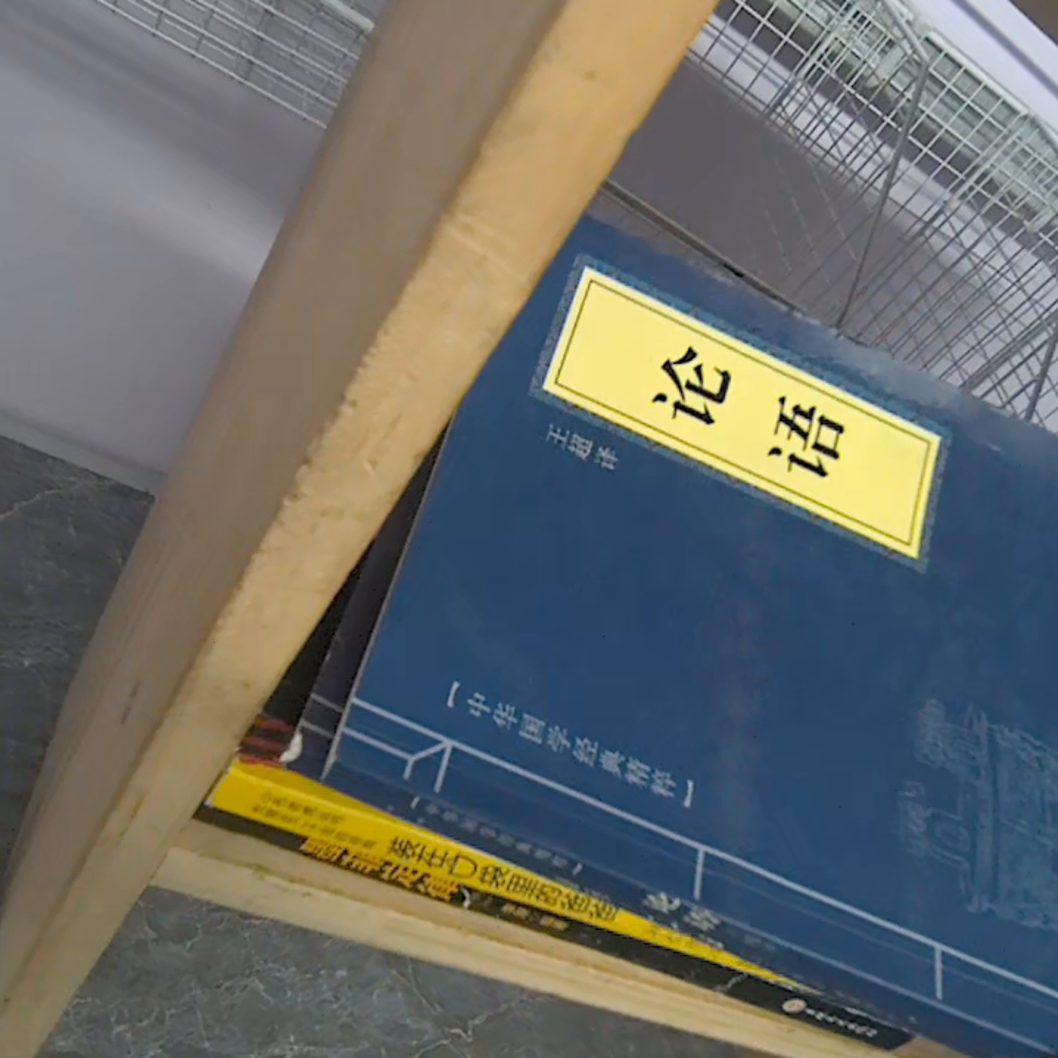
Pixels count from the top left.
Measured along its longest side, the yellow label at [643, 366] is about 8.6 cm.
